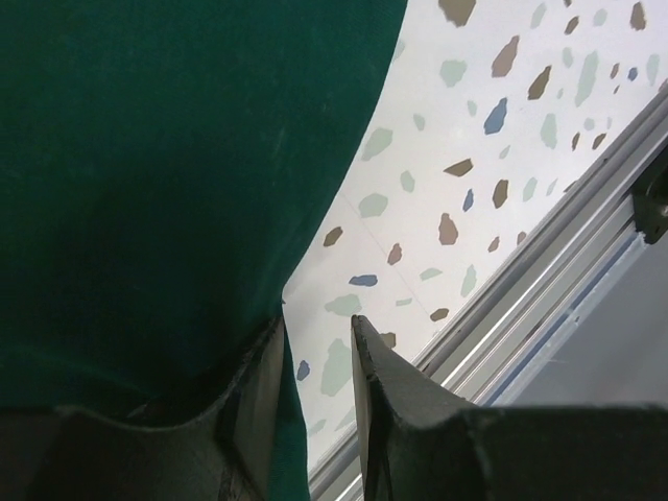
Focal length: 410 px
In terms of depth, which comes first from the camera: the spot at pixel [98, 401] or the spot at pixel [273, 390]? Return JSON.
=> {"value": "spot at pixel [273, 390]"}
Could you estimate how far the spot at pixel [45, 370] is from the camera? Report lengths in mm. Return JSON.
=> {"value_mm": 127}
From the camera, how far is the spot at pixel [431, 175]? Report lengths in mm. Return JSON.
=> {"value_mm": 191}
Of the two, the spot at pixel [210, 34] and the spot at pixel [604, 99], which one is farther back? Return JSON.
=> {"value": "spot at pixel [604, 99]"}
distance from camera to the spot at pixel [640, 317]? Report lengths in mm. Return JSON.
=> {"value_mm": 386}
